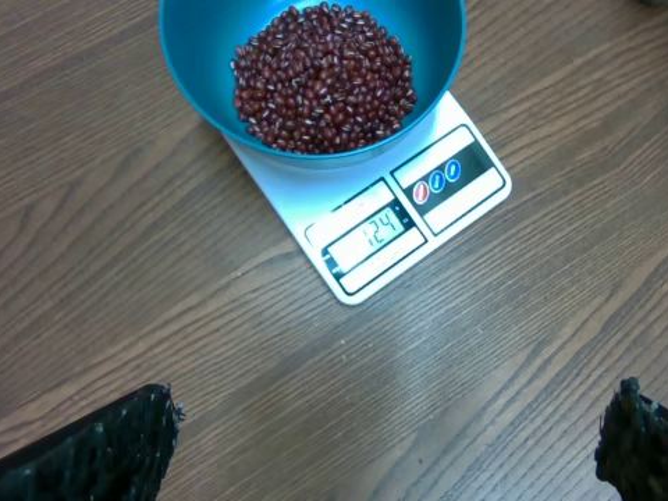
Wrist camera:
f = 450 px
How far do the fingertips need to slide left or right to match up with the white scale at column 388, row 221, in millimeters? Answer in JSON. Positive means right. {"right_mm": -5}
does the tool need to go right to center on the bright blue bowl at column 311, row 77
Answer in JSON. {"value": false}
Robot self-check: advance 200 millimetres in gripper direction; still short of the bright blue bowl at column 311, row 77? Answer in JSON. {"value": true}
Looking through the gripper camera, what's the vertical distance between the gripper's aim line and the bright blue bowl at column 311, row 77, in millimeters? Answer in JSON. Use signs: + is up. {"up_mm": 46}
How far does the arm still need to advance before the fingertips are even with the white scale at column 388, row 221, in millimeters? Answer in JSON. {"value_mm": 222}
